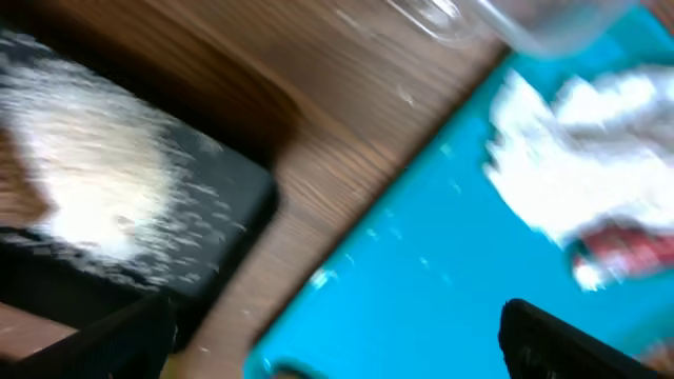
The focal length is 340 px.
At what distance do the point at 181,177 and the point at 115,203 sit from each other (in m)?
0.052

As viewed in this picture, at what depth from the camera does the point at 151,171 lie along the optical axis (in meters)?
0.229

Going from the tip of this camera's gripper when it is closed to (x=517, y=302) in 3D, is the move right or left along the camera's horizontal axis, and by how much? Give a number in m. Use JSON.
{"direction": "right", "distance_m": 0.048}

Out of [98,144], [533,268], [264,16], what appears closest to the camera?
[264,16]

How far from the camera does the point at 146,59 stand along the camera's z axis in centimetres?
20.1

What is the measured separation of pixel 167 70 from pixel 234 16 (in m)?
0.052

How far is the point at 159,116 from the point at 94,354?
7.09 inches

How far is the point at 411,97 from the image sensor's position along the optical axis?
218 millimetres

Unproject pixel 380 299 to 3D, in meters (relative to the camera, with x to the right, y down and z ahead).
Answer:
(0.037, 0.094, 0.294)

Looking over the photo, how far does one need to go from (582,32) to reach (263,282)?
0.280 metres

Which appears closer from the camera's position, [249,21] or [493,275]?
[249,21]

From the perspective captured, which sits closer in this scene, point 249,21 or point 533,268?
point 249,21

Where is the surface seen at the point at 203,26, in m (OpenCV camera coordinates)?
(-0.077, -0.094, 0.194)

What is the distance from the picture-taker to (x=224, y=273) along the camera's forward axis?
0.273 metres

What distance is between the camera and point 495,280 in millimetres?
289

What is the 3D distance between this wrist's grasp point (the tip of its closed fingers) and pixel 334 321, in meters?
0.227

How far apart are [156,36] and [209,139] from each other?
0.215 feet

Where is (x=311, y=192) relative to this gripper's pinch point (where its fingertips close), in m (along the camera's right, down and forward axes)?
(-0.018, -0.033, 0.152)

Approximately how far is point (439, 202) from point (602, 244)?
0.423 feet

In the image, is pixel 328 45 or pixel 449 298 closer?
pixel 328 45

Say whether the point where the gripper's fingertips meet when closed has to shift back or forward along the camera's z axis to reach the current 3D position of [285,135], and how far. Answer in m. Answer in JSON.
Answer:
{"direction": "forward", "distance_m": 0.131}

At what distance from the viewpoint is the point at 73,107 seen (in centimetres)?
20.7

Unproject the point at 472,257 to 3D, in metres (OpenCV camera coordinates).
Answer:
(0.109, 0.054, 0.275)

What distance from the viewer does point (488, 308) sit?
30.5cm

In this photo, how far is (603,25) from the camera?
19.6 centimetres

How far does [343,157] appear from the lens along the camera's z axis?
0.771 feet

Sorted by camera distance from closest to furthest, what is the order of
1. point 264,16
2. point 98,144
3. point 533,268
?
point 264,16
point 98,144
point 533,268
